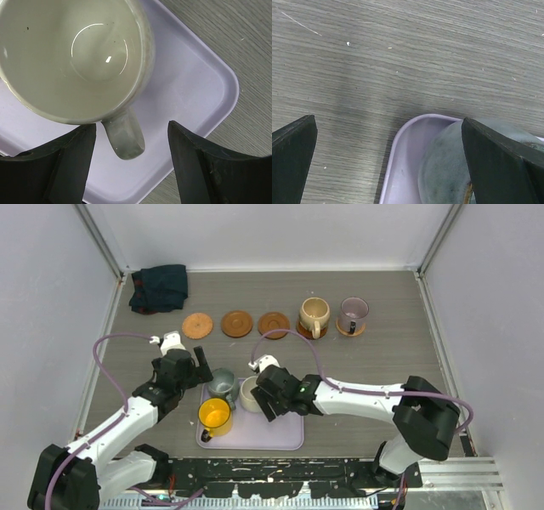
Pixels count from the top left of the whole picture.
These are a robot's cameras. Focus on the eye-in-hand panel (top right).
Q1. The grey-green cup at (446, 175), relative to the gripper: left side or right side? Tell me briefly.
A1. Right, as far as I can tell.

